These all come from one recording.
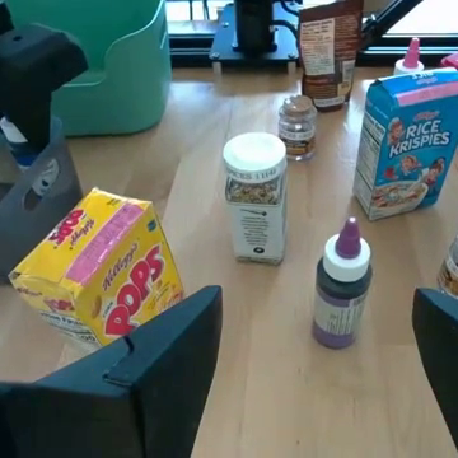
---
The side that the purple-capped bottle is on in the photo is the right.
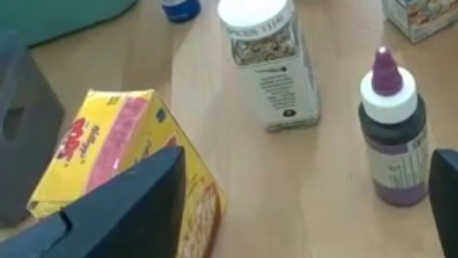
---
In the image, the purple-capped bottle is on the right.
